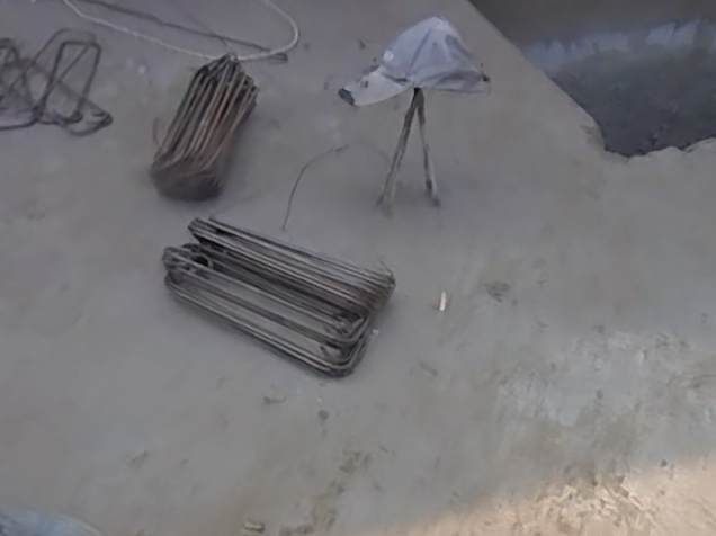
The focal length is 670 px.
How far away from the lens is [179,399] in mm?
1122

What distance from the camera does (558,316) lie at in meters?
1.28

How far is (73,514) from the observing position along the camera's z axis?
0.95 m

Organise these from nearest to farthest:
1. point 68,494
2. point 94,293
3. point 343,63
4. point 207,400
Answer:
1. point 68,494
2. point 207,400
3. point 94,293
4. point 343,63

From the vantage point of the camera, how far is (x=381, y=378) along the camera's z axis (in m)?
1.15

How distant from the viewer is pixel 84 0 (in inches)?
81.29

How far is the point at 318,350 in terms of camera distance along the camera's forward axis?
1147 mm

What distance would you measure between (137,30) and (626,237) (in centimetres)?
148.7

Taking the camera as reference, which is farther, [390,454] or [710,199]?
[710,199]

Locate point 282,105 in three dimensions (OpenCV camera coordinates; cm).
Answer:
(-19.8, -42.4, 175.8)

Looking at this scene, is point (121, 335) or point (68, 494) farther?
point (121, 335)

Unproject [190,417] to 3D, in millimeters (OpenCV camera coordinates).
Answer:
(-270, 241, 1091)

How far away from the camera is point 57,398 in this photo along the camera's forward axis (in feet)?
3.56

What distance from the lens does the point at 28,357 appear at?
113.7cm

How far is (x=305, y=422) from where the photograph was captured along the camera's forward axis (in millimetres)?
1086

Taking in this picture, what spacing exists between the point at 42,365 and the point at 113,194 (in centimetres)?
46.1

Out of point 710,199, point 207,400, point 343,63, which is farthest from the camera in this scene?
point 343,63

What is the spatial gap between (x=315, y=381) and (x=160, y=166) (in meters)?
0.58

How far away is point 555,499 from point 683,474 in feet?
0.75

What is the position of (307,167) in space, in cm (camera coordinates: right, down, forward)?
(-10.3, -20.6, 138.3)

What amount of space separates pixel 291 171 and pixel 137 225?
1.099ft

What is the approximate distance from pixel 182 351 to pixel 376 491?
0.42 m

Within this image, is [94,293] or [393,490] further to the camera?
[94,293]
